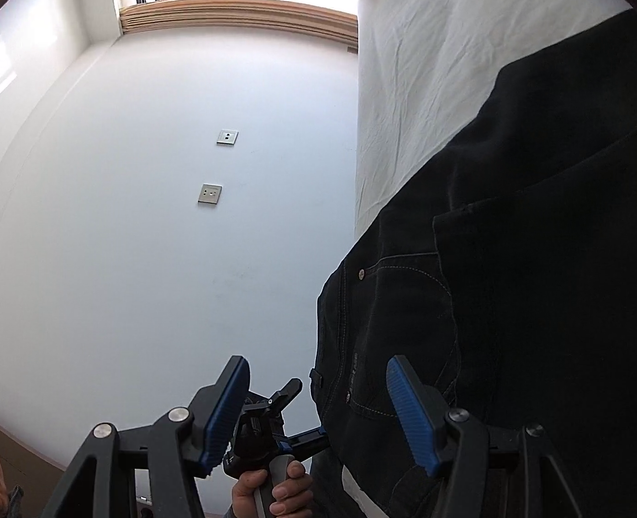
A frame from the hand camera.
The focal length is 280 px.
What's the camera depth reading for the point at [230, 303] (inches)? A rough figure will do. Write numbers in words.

thirty-seven inches

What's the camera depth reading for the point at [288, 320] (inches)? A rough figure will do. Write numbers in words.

thirty-eight inches

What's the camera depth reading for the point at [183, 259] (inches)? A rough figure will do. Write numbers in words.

thirty-seven inches

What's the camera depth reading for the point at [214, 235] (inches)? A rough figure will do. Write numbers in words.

thirty-nine inches

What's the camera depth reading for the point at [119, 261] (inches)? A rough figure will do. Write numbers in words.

thirty-five inches

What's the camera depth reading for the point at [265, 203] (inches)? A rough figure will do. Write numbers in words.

forty-three inches

